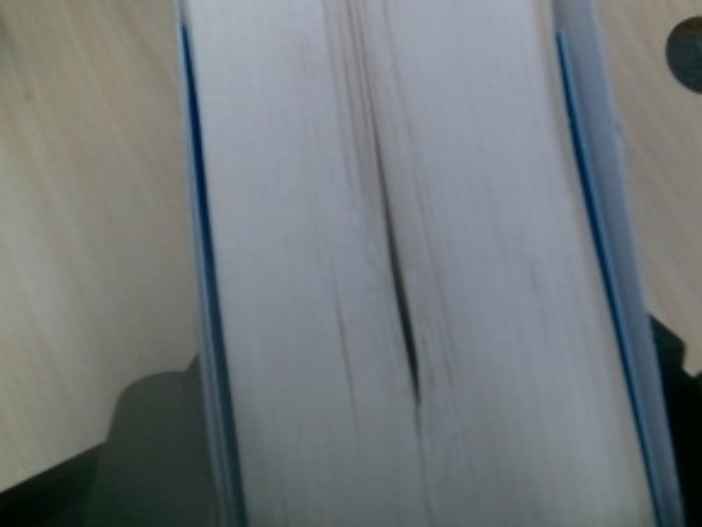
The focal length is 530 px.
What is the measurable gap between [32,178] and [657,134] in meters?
0.35

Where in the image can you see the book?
(404, 219)

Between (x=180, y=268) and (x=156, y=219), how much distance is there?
30 mm

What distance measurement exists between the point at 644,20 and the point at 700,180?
0.10 m

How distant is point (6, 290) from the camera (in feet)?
0.95

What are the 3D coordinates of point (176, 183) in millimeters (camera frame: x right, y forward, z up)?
(-96, 296, 44)

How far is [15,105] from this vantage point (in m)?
0.30

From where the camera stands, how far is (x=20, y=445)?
281 mm

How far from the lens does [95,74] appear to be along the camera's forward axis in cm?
30.3

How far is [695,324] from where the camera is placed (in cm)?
28.2

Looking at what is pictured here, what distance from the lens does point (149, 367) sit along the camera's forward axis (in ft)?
0.94

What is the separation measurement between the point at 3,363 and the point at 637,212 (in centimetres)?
35.5

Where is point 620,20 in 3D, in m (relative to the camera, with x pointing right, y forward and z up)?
(0.158, 0.302, 0.142)

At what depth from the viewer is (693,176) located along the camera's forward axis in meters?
0.29

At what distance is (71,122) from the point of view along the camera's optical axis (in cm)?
30.0
